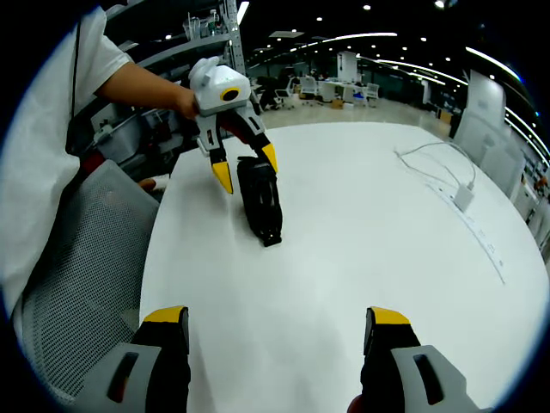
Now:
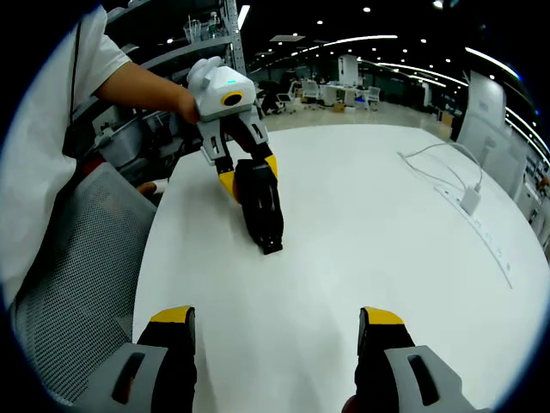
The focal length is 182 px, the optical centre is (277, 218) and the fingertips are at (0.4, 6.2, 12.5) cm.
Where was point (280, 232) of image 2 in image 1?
[279, 225]
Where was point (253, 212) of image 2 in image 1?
[255, 207]
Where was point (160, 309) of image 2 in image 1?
[153, 309]
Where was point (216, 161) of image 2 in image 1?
[210, 152]
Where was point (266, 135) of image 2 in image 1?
[263, 127]
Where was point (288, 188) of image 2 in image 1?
[287, 184]
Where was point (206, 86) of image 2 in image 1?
[206, 83]
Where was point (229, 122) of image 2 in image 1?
[225, 117]
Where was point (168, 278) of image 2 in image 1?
[172, 271]
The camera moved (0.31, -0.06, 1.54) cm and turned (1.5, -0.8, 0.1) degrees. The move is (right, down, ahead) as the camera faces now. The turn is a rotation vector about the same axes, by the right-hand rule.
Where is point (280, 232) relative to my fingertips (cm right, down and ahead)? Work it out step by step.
In image 1: (279, 225)
Lens distortion: small
With the camera's turn undone = (279, 225) rotated by (-1.5, 0.8, -0.1) degrees = (282, 230)
Disparity in x = 282 - 280 = 2 px, too small to triangulate
Depth ~ 21.4 cm
Right of the camera = (x - centre x) * depth / focal length = (280 - 277) * 21.4 / 182 = 0.4 cm
Down from the camera = (y - centre y) * depth / focal length = (232 - 218) * 21.4 / 182 = 1.6 cm
Offset = (right, down, depth) - fingertips = (0.4, 1.6, 21.4) - (0.4, 6.2, 12.5) = (0.0, -4.6, 8.9) cm
Would closing now pinch that exact spot? no
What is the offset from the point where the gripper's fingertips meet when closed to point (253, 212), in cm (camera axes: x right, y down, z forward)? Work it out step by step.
In image 1: (255, 207)
Lens distortion: small
With the camera's turn undone = (255, 207) rotated by (-1.5, 0.8, -0.1) degrees = (258, 212)
Disparity in x = 258 - 253 = 5 px, too small to triangulate
Depth ~ 20.1 cm
Right of the camera = (x - centre x) * depth / focal length = (253 - 277) * 20.1 / 182 = -2.7 cm
Down from the camera = (y - centre y) * depth / focal length = (212 - 218) * 20.1 / 182 = -0.7 cm
Offset = (right, down, depth) - fingertips = (-2.7, -0.7, 20.1) - (0.4, 6.2, 12.5) = (-3.1, -6.9, 7.6) cm
Would closing now pinch that exact spot? no
